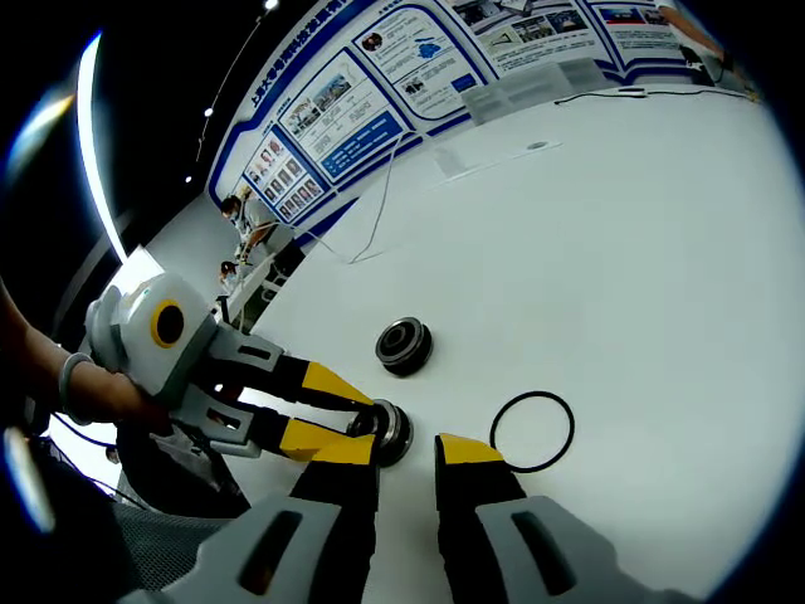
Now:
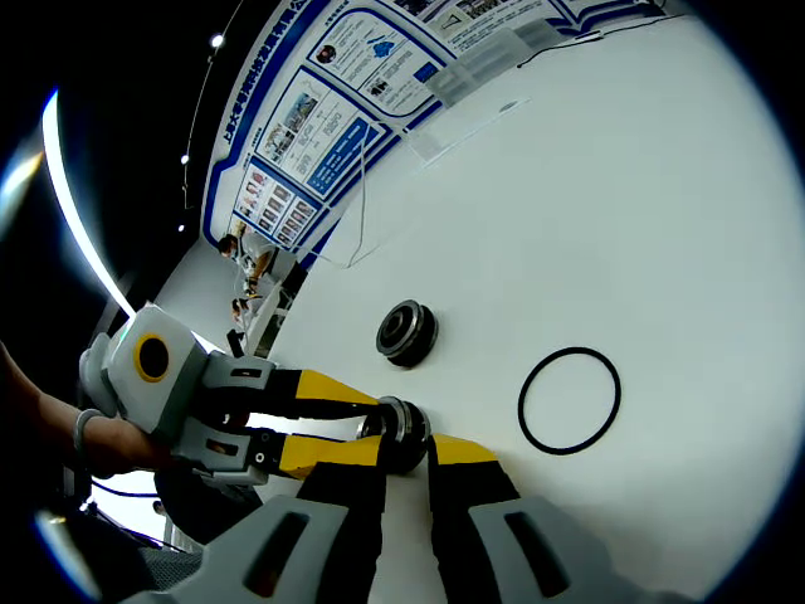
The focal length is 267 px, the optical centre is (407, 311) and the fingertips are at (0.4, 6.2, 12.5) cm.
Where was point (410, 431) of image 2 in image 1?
[398, 433]
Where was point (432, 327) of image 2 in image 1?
[428, 345]
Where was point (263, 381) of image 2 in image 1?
[271, 364]
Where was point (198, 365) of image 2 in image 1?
[207, 335]
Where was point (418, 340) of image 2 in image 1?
[415, 355]
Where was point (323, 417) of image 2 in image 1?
[320, 406]
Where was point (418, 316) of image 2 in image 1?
[419, 335]
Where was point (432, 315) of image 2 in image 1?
[430, 334]
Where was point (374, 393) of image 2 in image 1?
[369, 393]
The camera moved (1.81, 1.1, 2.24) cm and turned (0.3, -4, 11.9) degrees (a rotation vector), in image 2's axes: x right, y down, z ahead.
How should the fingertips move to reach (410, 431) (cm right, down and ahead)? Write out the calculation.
Same point in image 1: (398, 433)
Lens distortion: small
Corrected for the turn = (398, 433) rotated by (-0.3, 4, -11.9) degrees = (442, 432)
Parallax in x = 442 − 410 = 32 px
Pixels from centre = 442 − 407 = 35 px
Depth = (focal length × move right − pixels from centre × move ahead) ÷ parallax = (267 × 1.81 − 35 × 2.24) ÷ 32 = (483.27 − 78.4) ÷ 32 = 404.87 ÷ 32 = 12.7 cm
Right of the camera ≈ 0.2 cm
Down from the camera ≈ 6.1 cm
Offset = (right, down, depth) − fingertips = (0.2, 6.1, 12.7) − (0.4, 6.2, 12.5) = (-0.2, -0.1, 0.2) cm
Between the fingers? yes
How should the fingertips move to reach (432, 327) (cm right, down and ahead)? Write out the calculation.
Same point in image 1: (428, 345)
Lens distortion: small
Corrected for the turn = (428, 345) rotated by (-0.3, 4, -11.9) degrees = (454, 340)
Parallax in x = 454 − 432 = 22 px
Pixels from centre = 454 − 407 = 47 px
Depth = (focal length × move right − pixels from centre × move ahead) ÷ parallax = (267 × 1.81 − 47 × 2.24) ÷ 22 = (483.27 − 105.28) ÷ 22 = 377.99 ÷ 22 = 17.2 cm
Right of the camera = (x − centre x) × depth ÷ focal length = (432 − 407) × 17.2 ÷ 267 = 1.6 cm
Down from the camera = (y − centre y) × depth ÷ focal length = (327 − 311) × 17.2 ÷ 267 = 1.0 cm
Offset = (right, down, depth) − fingertips = (1.6, 1.0, 17.2) − (0.4, 6.2, 12.5) = (1.2, -5.2, 4.7) cm
Between the fingers? no
